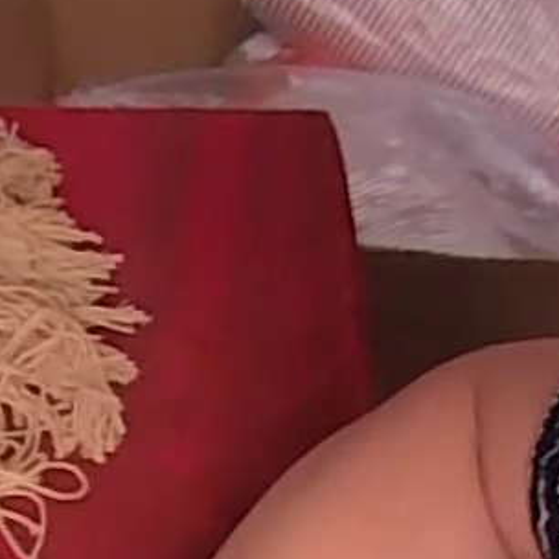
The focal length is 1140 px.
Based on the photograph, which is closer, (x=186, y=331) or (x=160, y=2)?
(x=186, y=331)

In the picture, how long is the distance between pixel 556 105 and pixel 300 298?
1.910 ft

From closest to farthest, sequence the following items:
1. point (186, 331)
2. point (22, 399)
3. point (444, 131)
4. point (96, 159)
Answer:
point (22, 399) → point (186, 331) → point (96, 159) → point (444, 131)

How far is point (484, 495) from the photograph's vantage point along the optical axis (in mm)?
370

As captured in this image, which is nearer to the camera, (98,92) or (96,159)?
(96,159)

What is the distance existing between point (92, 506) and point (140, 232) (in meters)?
0.163

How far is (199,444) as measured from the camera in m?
0.463

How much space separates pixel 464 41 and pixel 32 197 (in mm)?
582

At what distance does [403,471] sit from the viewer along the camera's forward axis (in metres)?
0.366

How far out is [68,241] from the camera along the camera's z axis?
53.3 centimetres

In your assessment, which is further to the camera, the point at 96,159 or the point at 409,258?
the point at 409,258

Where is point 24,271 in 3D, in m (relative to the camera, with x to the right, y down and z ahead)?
(-0.113, -0.004, 0.507)

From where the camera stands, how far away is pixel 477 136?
91.4 cm

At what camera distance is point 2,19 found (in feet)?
5.002

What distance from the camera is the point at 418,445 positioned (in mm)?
373

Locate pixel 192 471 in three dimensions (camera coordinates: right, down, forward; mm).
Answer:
(-35, 77, 452)

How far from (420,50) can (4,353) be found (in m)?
0.637

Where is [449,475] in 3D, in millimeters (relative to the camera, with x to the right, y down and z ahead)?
(55, 63, 363)

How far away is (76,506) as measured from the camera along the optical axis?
42.9 cm

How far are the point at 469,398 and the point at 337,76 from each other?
24.16 inches

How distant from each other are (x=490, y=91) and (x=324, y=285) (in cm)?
53.5

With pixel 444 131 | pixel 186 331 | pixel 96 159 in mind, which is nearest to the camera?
pixel 186 331

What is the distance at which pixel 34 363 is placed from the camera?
47.1 cm
